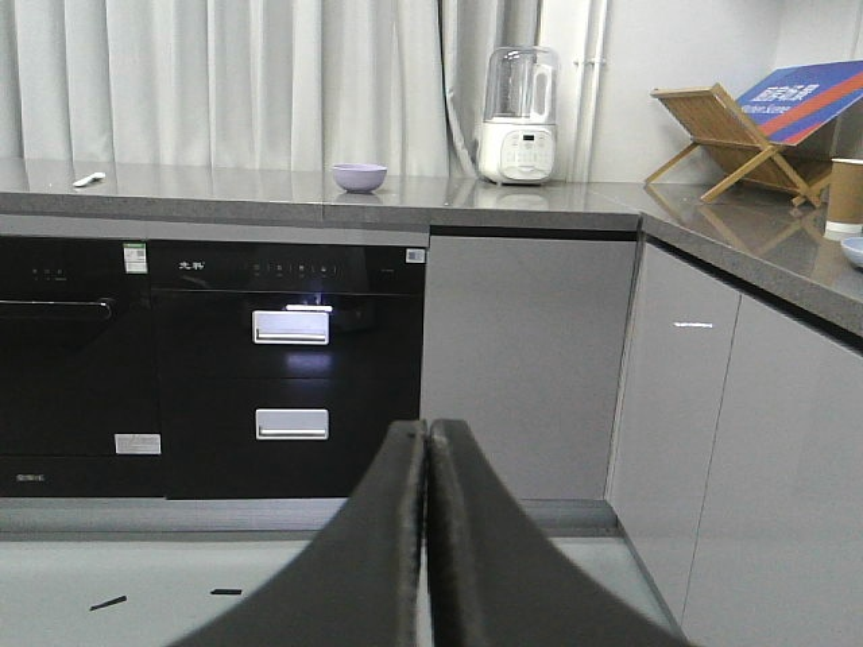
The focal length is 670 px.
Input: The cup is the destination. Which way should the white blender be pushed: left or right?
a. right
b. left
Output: a
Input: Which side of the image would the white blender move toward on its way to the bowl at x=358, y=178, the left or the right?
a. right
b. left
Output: b
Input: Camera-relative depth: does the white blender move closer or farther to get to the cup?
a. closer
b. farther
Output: a
